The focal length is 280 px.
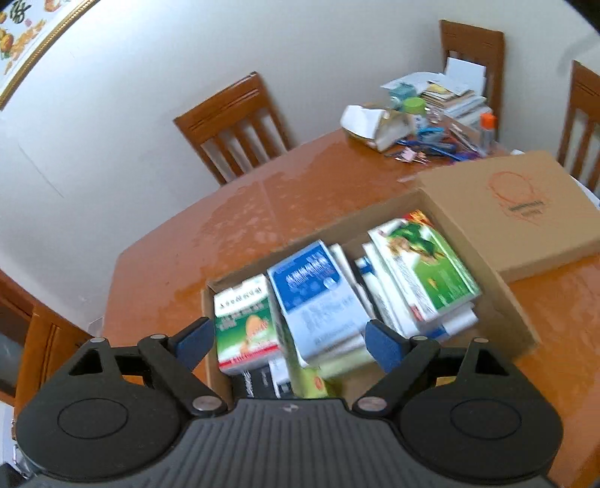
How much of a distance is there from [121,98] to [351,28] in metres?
1.001

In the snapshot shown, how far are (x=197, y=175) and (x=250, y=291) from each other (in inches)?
41.66

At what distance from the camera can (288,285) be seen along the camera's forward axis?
0.963 ft

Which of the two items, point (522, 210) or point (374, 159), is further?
point (374, 159)

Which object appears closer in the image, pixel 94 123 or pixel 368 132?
pixel 368 132

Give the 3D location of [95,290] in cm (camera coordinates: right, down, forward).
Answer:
(-128.2, 21.4, 150.7)

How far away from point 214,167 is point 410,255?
99.3cm

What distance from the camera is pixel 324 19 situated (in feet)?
2.703

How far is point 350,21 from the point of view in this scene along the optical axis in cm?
84.1

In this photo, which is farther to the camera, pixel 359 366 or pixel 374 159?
pixel 374 159

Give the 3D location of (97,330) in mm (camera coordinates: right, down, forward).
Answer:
(-1506, 560, 1751)

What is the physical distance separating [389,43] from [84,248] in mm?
1893

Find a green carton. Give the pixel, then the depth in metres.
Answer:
[428,267], 0.258 metres

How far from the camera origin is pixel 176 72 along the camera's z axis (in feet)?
2.812

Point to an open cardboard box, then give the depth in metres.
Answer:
(518, 330), 0.172 metres

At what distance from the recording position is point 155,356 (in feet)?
0.249

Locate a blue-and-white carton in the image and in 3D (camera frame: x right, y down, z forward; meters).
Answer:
(315, 297), at (0.024, 0.038, 0.271)

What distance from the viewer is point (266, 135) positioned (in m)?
1.108

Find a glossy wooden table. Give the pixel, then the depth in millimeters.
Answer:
[300, 195], 542 millimeters

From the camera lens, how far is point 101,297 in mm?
1556

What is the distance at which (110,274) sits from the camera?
1447 millimetres
